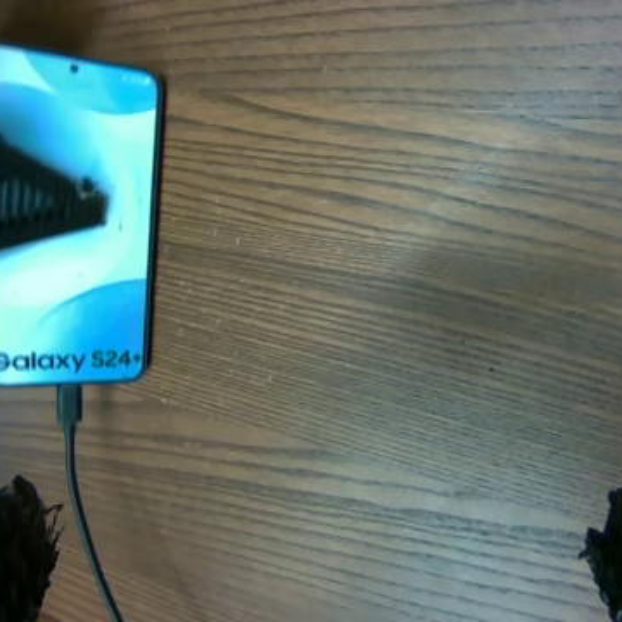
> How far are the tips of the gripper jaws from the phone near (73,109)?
24 cm from the fingertips.
